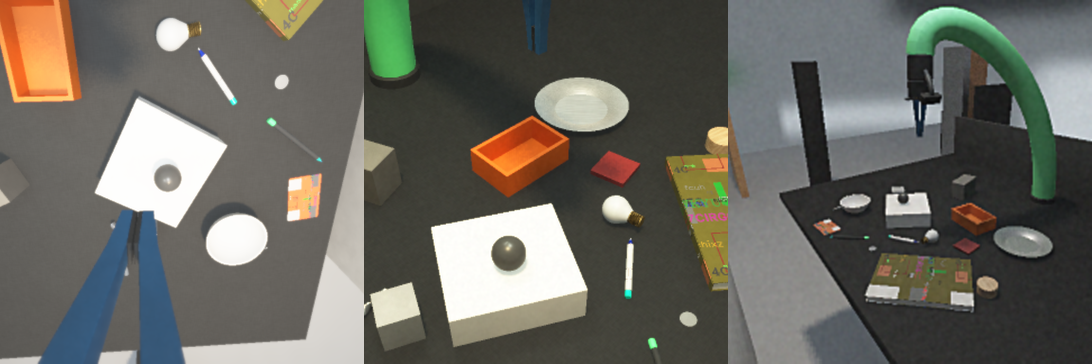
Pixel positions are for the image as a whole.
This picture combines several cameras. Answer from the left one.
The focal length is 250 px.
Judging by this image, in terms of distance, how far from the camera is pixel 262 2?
1.054 feet

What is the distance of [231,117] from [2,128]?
35.7 cm

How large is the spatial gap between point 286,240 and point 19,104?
519mm

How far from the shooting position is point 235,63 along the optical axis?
36.1 centimetres

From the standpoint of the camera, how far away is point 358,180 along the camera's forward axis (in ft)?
2.432

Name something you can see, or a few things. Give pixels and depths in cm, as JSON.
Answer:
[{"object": "tray", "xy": [38, 48], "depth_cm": 32.0}, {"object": "coin", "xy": [280, 82], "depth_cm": 37.6}, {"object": "bowl", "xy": [236, 239], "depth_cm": 47.8}, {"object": "ball", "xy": [167, 177], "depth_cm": 32.4}, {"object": "pen", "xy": [217, 77], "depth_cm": 35.7}, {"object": "bulb", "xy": [175, 33], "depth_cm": 30.5}]

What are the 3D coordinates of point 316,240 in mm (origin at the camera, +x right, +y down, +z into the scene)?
(256, 112, 502)

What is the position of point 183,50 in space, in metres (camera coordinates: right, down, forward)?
(0.000, -0.183, 0.346)

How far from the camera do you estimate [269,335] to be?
0.603 meters

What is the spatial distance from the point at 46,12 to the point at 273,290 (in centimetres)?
63.2

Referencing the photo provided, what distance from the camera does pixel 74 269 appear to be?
1.563 feet

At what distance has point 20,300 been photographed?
495 mm

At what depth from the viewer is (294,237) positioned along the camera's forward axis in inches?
19.46

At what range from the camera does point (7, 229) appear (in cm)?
42.6

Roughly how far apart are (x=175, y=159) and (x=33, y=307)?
462 millimetres
